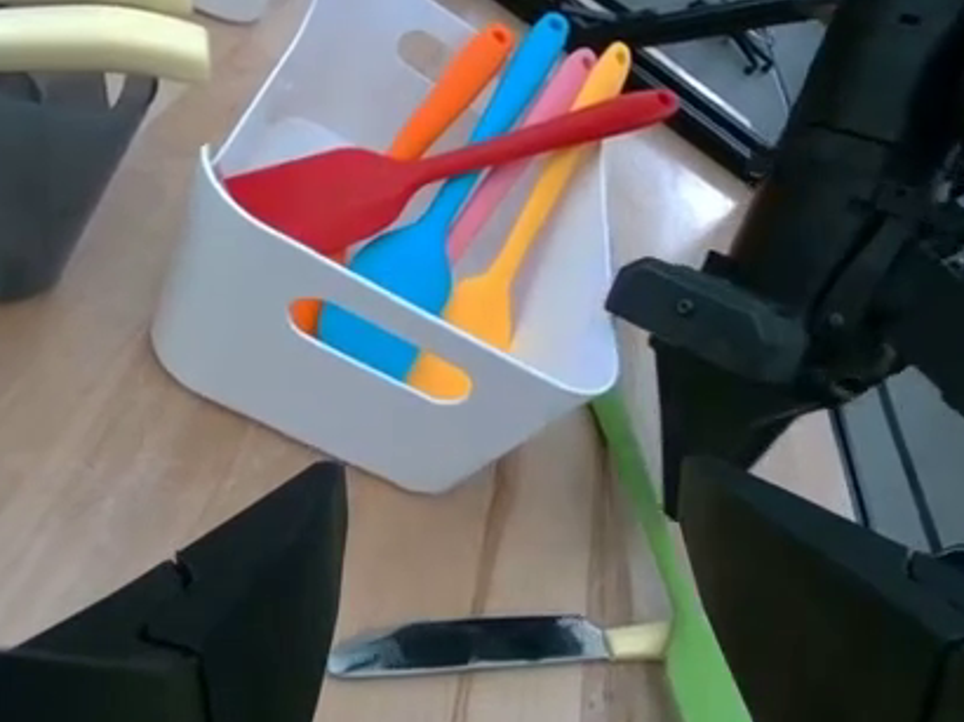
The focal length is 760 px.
The Euclidean distance from the gripper fingertips to the red spatula at (x=382, y=175) is 7.9 inches.
